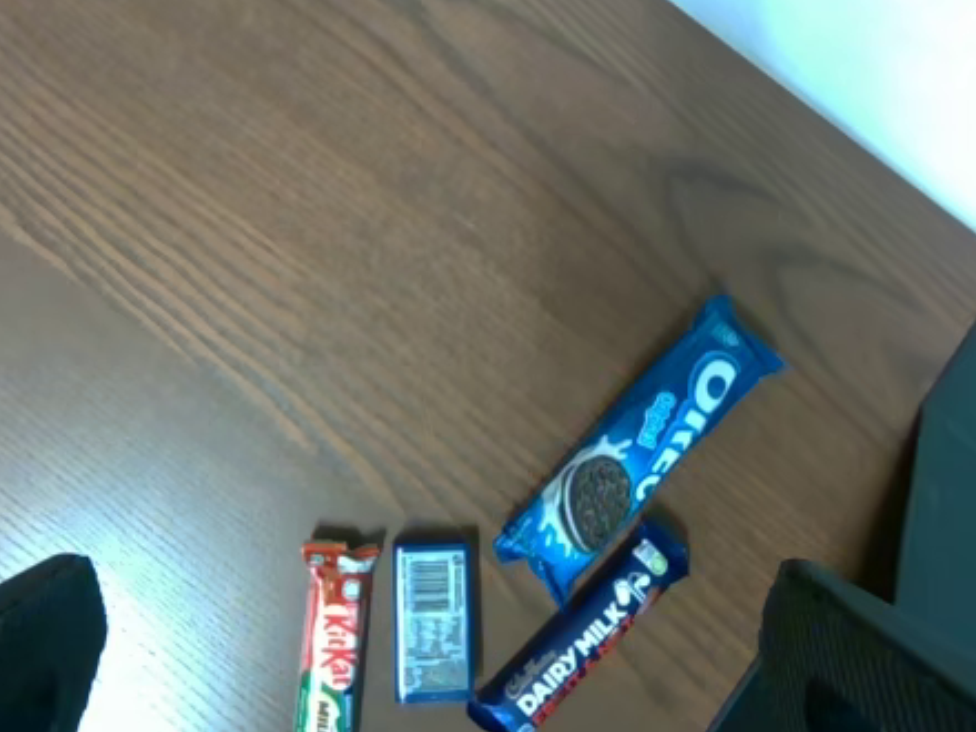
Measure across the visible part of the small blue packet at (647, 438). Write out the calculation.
Real size ≈ 17.4 cm
Endpoints: (530, 566), (748, 330)
Apparent size = √((748 − 530)² + (566 − 330)²) = 321 px
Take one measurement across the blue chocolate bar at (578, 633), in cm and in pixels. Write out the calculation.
Real size ≈ 3.1 cm
Endpoints: (557, 613), (602, 656)
Apparent size = √((602 − 557)² + (656 − 613)²) = 62 px
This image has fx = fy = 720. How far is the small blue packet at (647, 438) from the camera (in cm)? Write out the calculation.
Distance = focal length × real size ÷ apparent size = 720 × 17.4 ÷ 321 = 39.0 cm
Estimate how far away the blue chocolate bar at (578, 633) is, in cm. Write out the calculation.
Distance = focal length × real size ÷ apparent size = 720 × 3.1 ÷ 62 = 36.0 cm
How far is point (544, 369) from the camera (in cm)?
41.0
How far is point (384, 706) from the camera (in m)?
0.376
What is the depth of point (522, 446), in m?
0.403
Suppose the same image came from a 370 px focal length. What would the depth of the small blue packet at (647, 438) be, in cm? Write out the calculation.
Distance = focal length × real size ÷ apparent size = 370 × 17.4 ÷ 321 = 20.1 cm
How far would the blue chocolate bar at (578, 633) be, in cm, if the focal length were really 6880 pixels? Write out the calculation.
Distance = focal length × real size ÷ apparent size = 6880 × 3.1 ÷ 62 = 344.0 cm
